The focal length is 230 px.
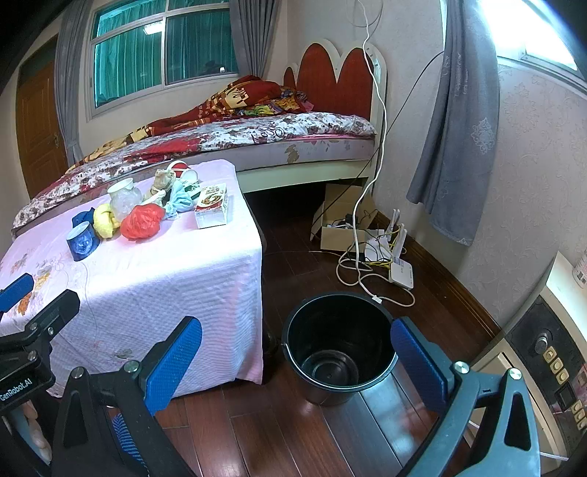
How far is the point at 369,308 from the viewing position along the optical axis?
0.495 metres

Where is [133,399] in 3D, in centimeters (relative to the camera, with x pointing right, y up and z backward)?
(-5.2, -4.7, -4.7)

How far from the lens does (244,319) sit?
39.3cm

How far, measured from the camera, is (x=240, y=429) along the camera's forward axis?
0.448 m

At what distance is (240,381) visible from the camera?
561mm

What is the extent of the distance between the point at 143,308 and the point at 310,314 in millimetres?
360

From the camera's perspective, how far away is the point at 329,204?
3.732ft

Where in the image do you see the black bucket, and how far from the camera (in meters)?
(339, 347), 0.600 meters

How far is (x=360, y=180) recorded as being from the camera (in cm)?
110.8

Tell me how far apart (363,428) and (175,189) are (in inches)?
28.72

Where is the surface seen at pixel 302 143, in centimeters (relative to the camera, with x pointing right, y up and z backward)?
(2.8, 44.8, -84.3)

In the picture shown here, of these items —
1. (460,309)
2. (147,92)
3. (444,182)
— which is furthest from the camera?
(147,92)

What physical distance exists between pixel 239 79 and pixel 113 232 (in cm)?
179.2

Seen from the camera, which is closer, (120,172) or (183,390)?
(183,390)

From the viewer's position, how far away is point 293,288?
0.847 m

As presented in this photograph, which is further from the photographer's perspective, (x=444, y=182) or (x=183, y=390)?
(x=444, y=182)

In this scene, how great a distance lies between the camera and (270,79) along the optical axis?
172.3cm

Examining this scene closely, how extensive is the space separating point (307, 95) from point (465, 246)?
1477 mm
